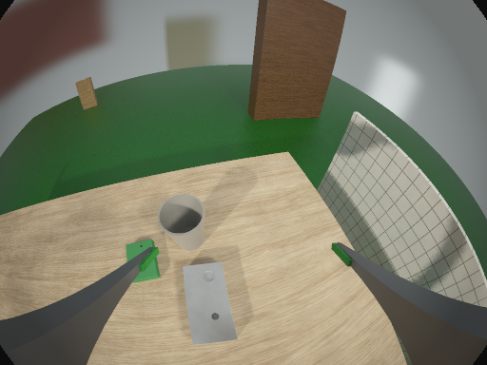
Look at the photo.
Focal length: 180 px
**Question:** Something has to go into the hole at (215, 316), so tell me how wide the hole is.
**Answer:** 1.0cm

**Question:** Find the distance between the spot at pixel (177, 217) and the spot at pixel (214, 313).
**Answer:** 16.2cm

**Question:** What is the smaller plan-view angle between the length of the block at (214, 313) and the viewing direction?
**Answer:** 17 degrees

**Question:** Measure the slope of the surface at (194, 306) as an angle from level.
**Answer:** 0 degrees

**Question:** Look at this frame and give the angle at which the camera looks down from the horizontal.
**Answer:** 48 degrees

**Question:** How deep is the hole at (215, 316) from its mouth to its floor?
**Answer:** 1.9cm

